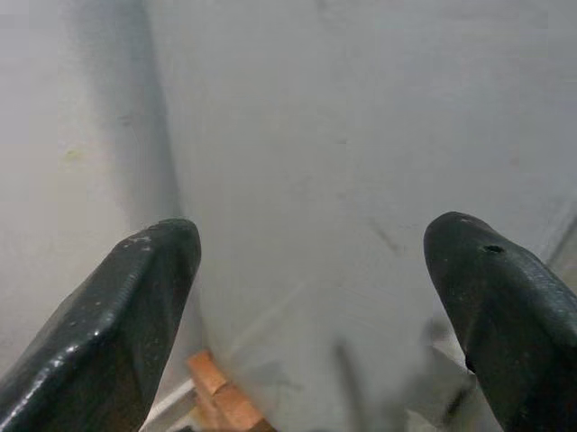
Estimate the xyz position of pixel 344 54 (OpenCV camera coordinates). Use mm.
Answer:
(31, -94, 213)

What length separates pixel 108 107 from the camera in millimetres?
474

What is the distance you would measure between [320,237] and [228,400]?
1.705ft

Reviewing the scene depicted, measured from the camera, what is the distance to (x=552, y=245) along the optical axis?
17.4cm

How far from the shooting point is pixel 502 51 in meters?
0.158

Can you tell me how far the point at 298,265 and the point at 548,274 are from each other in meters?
0.282

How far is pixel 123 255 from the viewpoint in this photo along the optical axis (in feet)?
0.238

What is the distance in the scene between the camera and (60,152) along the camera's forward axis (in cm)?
45.7

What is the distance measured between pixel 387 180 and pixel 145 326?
19.0 cm

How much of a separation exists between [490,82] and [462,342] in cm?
13.3

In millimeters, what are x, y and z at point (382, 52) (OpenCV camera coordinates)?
(49, -88, 197)

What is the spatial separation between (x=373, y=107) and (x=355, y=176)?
50mm

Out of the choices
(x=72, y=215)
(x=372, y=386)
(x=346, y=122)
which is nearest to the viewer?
(x=346, y=122)

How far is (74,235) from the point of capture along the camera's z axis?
0.517 m

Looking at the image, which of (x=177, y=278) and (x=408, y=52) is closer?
(x=177, y=278)

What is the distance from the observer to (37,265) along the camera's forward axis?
49.9cm

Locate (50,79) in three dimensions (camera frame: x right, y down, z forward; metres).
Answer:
(-0.273, -0.156, 0.416)

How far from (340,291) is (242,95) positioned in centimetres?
18.1

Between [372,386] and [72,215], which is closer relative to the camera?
[372,386]

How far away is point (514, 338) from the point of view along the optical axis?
0.217 feet

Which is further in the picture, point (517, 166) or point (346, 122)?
point (346, 122)

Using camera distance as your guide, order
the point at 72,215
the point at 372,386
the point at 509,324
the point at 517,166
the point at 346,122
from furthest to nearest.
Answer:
the point at 72,215 → the point at 372,386 → the point at 346,122 → the point at 517,166 → the point at 509,324

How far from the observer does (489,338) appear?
2.88 inches
